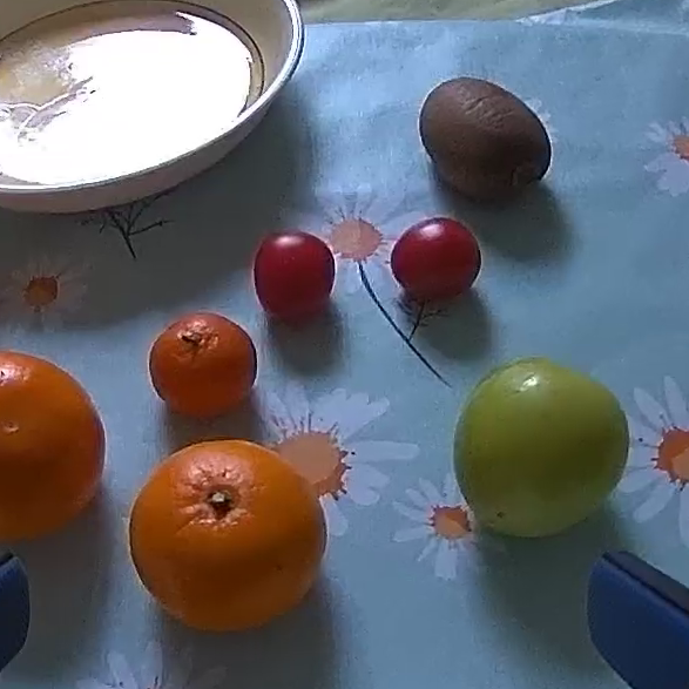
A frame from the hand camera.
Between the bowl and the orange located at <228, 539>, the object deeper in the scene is the bowl.
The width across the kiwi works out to 1.8 in.
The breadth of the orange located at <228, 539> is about 2.2 in.
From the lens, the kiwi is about 13.4 in away.
